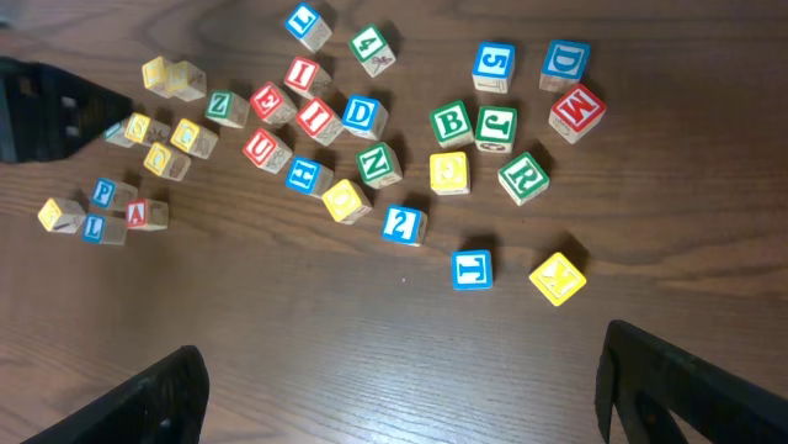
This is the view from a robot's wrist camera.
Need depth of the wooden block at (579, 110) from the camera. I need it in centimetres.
about 31.0cm

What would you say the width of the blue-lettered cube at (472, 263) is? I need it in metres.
about 0.031m

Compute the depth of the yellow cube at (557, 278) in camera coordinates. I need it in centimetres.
about 30.1cm

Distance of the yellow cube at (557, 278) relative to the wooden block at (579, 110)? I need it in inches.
about 5.2in

